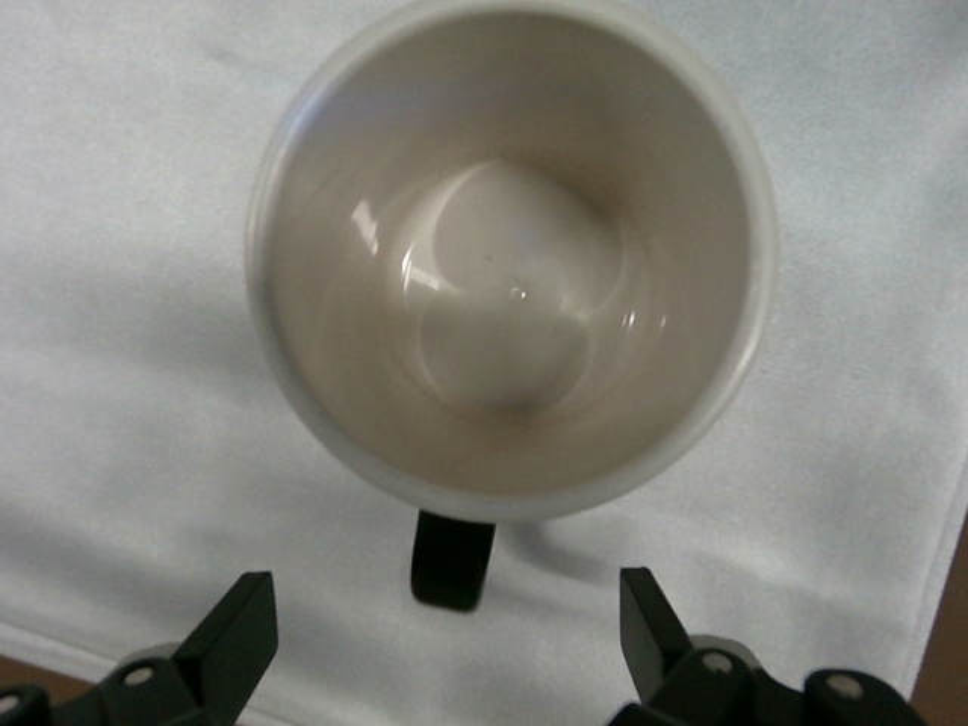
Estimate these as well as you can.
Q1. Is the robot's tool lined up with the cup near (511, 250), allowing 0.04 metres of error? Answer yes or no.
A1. No.

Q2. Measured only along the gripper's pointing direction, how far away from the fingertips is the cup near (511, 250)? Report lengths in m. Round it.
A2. 0.04 metres forward.

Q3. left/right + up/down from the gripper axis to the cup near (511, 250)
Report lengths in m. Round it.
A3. 0.02 metres right / 0.09 metres up.

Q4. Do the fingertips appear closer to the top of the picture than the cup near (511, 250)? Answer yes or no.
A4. No.

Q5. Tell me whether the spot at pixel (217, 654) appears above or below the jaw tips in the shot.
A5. Below.

